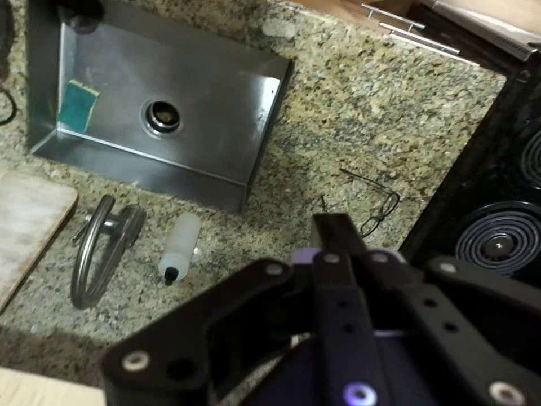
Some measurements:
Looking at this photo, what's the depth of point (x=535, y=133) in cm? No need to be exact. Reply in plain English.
Point (x=535, y=133) sits about 80 centimetres away.
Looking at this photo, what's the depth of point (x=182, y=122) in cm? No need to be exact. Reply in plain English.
103 centimetres or so.
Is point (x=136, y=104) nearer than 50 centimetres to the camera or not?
no
